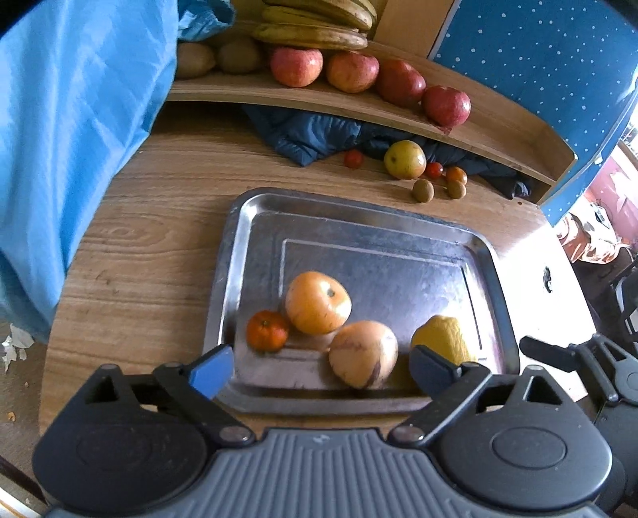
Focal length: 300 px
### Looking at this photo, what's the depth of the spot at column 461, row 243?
32.6 cm

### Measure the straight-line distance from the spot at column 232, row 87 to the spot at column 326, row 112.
11.7 cm

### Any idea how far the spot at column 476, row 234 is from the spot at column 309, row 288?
24.0 cm

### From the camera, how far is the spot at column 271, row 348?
20.2 cm

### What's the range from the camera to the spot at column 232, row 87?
28.3 cm

